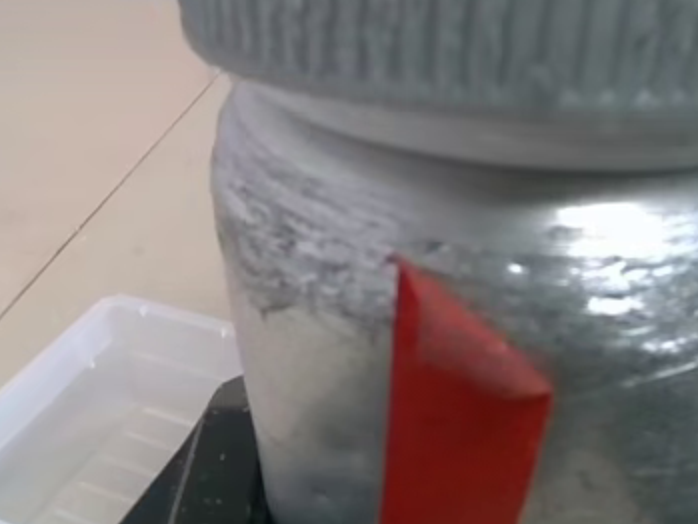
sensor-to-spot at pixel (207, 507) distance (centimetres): 6.6
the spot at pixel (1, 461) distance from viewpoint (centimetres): 25.1
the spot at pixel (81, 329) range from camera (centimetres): 27.6
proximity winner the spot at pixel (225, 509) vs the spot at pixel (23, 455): spot at pixel (225, 509)
